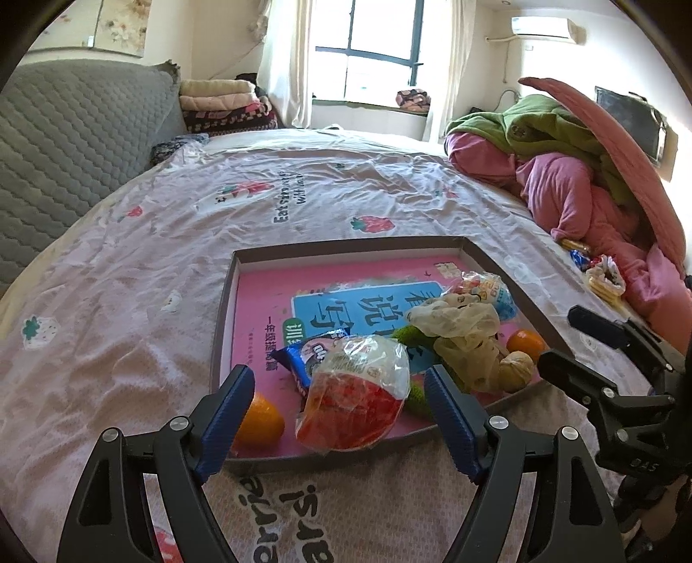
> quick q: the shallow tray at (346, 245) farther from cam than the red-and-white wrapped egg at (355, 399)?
yep
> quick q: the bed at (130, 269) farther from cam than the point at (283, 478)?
yep
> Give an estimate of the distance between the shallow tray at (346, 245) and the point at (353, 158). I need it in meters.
0.524 meters
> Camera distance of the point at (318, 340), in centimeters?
19.7 centimeters
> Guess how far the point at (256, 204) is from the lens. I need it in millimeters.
430 millimeters
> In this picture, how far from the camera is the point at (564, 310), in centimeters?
28.2 centimeters
